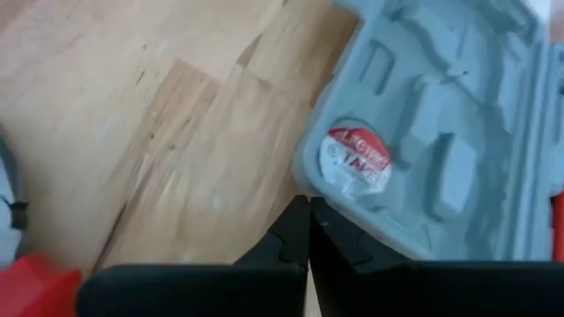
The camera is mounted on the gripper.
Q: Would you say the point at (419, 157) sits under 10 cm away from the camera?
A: no
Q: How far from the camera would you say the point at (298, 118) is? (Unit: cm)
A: Roughly 14.0 cm.
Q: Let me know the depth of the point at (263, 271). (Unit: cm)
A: 3.4 cm, roughly.
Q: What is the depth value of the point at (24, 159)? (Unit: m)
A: Around 0.096 m.
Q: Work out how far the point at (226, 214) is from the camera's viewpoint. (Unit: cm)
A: Looks like 11.7 cm.
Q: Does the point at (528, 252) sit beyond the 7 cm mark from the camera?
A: yes
